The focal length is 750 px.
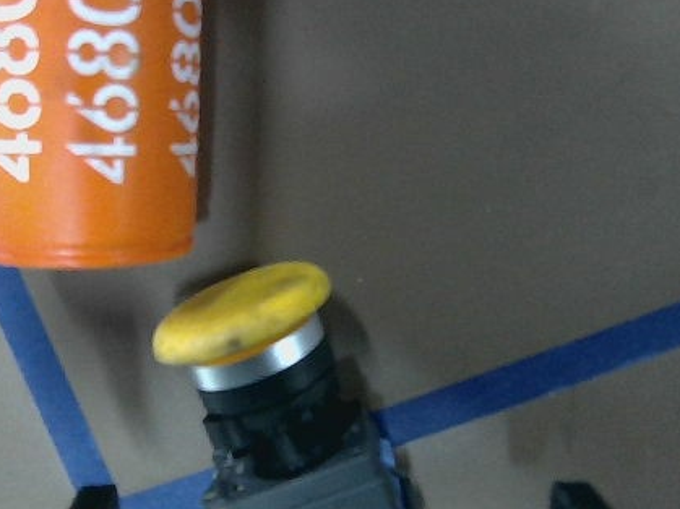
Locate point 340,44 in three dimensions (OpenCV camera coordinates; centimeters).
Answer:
(0.0, -4.6, 16.2)

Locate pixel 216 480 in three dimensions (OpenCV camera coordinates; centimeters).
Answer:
(-2.6, 4.8, 15.8)

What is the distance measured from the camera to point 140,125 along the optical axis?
0.128 meters

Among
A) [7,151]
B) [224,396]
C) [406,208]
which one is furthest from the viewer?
[406,208]

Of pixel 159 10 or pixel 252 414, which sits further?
pixel 252 414

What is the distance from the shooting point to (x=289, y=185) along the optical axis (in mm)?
166

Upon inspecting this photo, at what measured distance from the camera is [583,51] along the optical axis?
0.164 m

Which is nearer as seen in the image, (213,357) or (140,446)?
(213,357)

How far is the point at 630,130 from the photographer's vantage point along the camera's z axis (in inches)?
6.58

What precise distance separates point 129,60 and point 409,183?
0.225 ft

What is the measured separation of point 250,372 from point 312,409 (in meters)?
0.015

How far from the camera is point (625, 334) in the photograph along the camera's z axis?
0.574ft

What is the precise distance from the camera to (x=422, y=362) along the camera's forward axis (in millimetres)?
175

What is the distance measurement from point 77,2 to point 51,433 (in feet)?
0.352

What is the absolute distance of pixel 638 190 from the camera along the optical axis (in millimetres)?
169

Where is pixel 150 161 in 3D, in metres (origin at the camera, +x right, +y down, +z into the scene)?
(-0.033, -0.016, 0.130)

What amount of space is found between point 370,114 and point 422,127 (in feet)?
0.038

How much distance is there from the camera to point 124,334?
0.572 ft

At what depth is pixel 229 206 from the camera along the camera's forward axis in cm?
16.7

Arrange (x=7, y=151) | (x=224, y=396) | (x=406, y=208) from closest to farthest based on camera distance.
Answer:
(x=7, y=151) < (x=224, y=396) < (x=406, y=208)

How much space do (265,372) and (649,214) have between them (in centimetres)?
9.2
